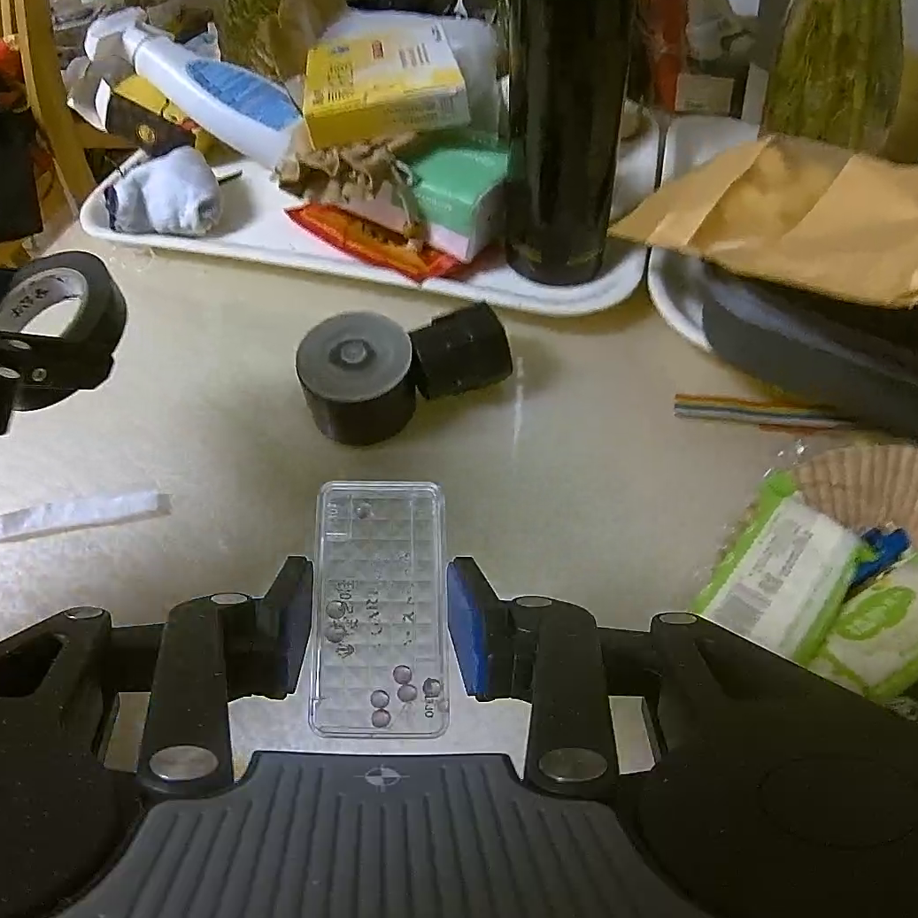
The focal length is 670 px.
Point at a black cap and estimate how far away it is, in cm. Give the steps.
Location: (464, 351)
Edges: (414, 365), (507, 337)
Apparent size = √((507 − 414)² + (365 − 337)²) = 97 px
Real size ≈ 4.9 cm
Distance from the camera = focal length × real size ÷ apparent size = 670 × 4.9 ÷ 97 = 33.8 cm
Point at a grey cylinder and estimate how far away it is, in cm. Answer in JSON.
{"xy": [358, 375], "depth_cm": 31.9}
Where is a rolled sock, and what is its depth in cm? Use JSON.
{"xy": [172, 200], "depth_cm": 44.2}
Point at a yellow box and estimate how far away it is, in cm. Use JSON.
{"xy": [385, 83], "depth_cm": 36.9}
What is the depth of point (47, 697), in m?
0.06
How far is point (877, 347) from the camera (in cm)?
24.7
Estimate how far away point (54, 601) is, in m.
0.30
